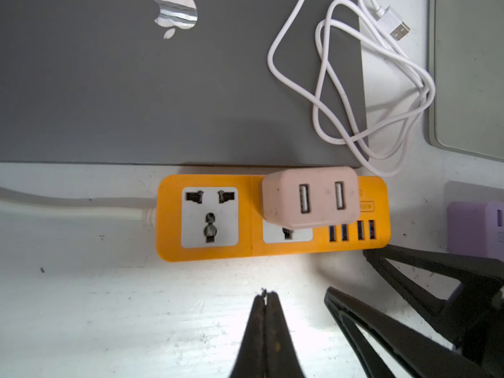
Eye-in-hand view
**Question:** Relative to my fingertips, how far to the side is the purple power strip?
1. right: 0.18 metres
2. left: 0.18 metres
**Answer:** 1.

**Question:** Forward gap along the tool axis between gripper tips and the purple power strip?
1. 0.16 metres
2. 0.04 metres
3. 0.33 metres
4. 0.08 metres
**Answer:** 4.

